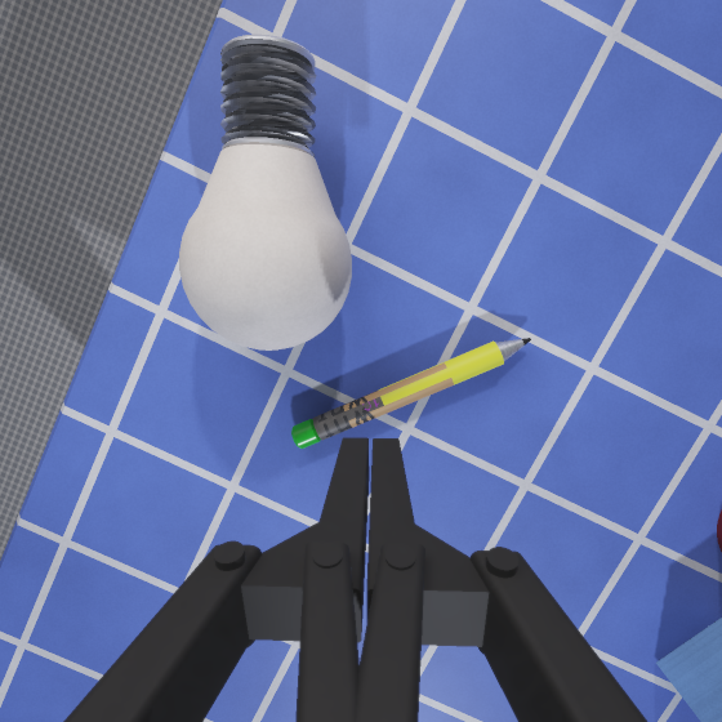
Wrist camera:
Question: Distance of the pen at <405, 392> relative to the bulb at <266, 208> (centimetres)? Reply in plain English.
Answer: My estimate is 7.5cm.

Question: Distance of the spot at <628, 486> relative to the spot at <547, 18> (centimetres)? Reply in plain English.
Answer: My estimate is 15.9cm.

Question: Distance of the spot at <676, 335> relative to the spot at <277, 357> (centimetres)? Reply in plain English.
Answer: My estimate is 13.7cm.

Question: Distance of the spot at <222, 219> relative to the spot at <138, 190> (centimetres)? Reply in plain English.
Answer: My estimate is 99.8cm.

